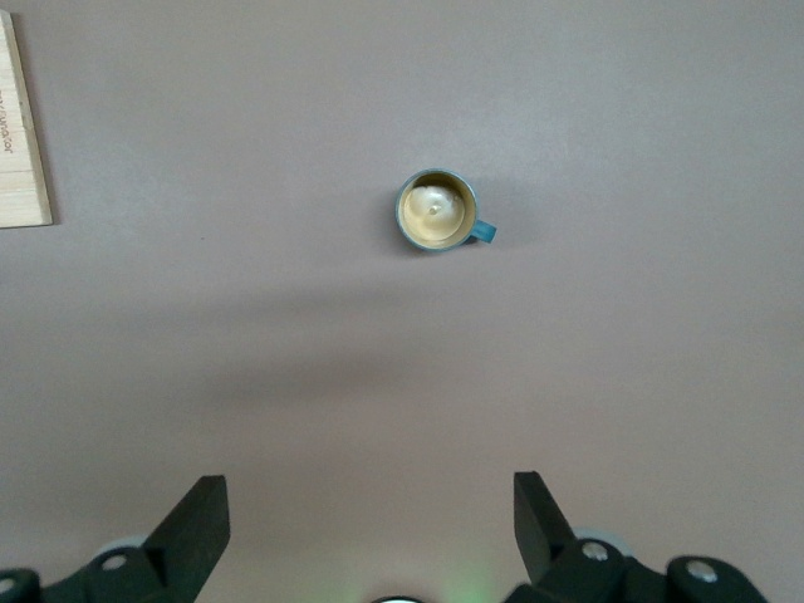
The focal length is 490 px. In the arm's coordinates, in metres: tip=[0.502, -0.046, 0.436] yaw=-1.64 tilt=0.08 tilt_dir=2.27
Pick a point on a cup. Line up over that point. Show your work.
Cup: at (436, 201)
Where the gripper would land: (414, 289)
Offset right in the image ≈ 0.028 m
Offset up in the image ≈ 0.105 m
Image right, in the arm's axes = (cos(yaw), sin(yaw)) = (cos(-1.64), sin(-1.64)) = (-0.069, -0.998)
Image up, in the arm's axes = (-sin(yaw), cos(yaw)) = (0.998, -0.069)
Move = offset right × image right + offset up × image up = 0.028 × (-0.069, -0.998) + 0.105 × (0.998, -0.069) = (0.103, -0.035) m
Target = tip + move = (0.502, -0.046) + (0.103, -0.035) = (0.605, -0.081) m
Distance to move = √(0.103² + (-0.035)²) = 0.109 m
Already lined up (within 0.02 m)? 0.109 ≥ 0.02, so no
